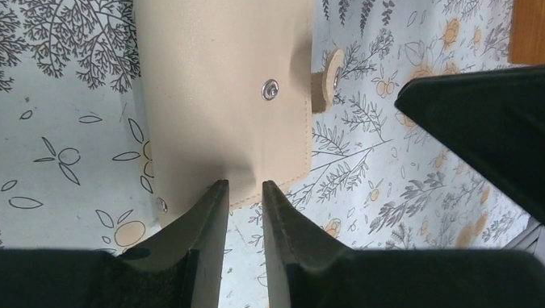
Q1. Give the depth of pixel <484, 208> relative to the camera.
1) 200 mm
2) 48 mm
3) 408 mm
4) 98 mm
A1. 3

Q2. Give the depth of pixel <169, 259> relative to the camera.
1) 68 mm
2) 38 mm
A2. 1

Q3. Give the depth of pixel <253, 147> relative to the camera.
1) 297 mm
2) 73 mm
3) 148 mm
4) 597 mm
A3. 3

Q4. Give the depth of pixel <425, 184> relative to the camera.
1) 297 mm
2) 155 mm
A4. 1

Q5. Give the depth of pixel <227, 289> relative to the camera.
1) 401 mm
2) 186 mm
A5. 2

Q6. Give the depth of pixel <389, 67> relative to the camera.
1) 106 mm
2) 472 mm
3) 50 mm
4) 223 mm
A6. 4

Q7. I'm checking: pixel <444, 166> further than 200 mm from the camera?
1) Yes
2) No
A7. 1

